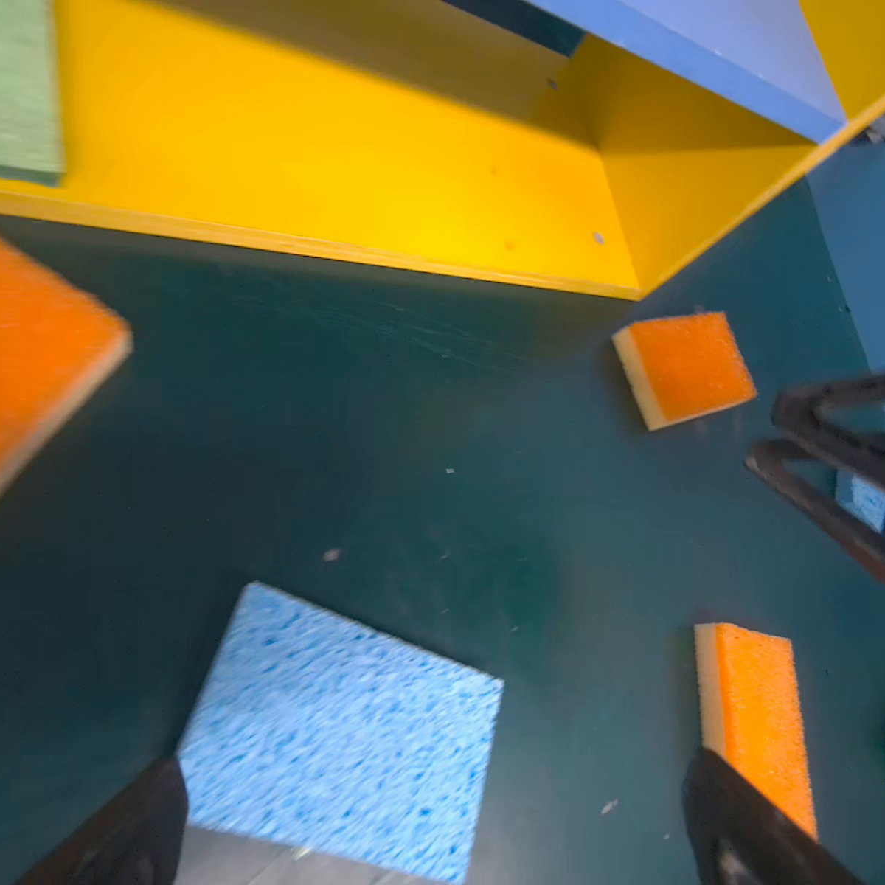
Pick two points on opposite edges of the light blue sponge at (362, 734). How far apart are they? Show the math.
Actual size ≈ 12.0 cm
Opposite edges: (199, 698), (486, 762)
Apparent size = sqrt((486 - 199)^2 + (762 - 698)^2) = 294 px
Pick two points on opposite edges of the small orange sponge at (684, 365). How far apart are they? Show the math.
Actual size ≈ 6.9 cm
Opposite edges: (666, 318), (703, 414)
Apparent size = sqrt((703 - 666)^2 + (414 - 318)^2) = 103 px
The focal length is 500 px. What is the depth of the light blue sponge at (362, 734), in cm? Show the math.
Distance from the camera = focal length * actual size / apparent size = 500 * 12.0 / 294 = 20.4 cm
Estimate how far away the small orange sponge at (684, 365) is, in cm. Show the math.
Distance from the camera = focal length * actual size / apparent size = 500 * 6.9 / 103 = 33.5 cm
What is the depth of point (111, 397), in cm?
19.8
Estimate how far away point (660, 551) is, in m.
0.32
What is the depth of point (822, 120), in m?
0.24
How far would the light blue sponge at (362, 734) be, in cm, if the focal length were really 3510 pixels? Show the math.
Distance from the camera = focal length * actual size / apparent size = 3510 * 12.0 / 294 = 143.3 cm
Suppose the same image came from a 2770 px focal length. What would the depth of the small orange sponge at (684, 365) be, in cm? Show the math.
Distance from the camera = focal length * actual size / apparent size = 2770 * 6.9 / 103 = 185.6 cm
